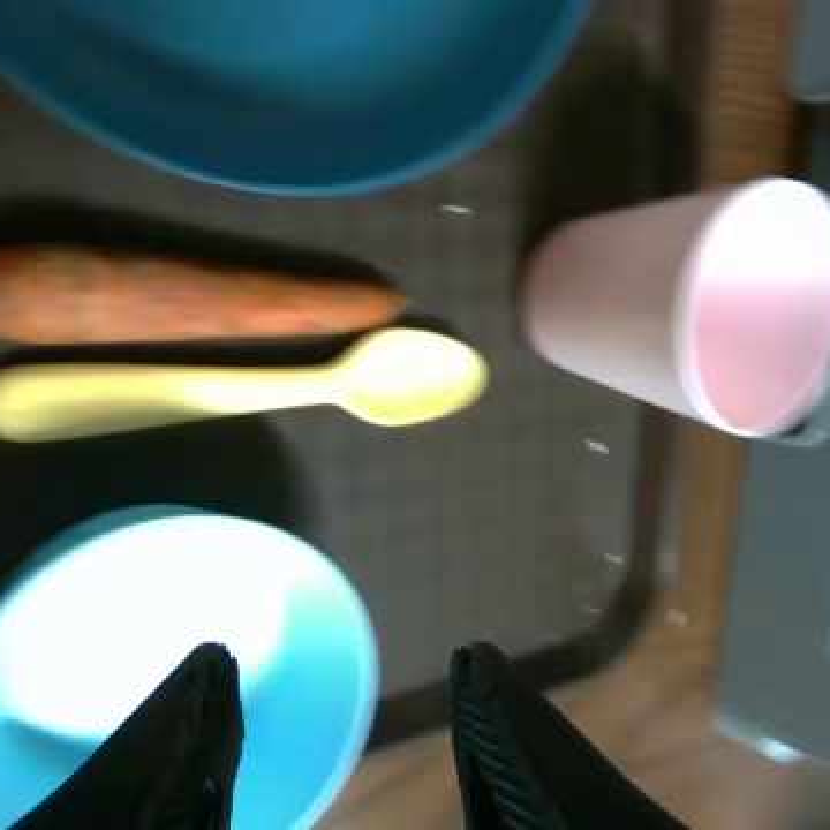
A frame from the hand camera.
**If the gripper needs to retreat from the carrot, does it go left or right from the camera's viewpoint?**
right

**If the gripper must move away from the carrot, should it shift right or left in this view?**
right

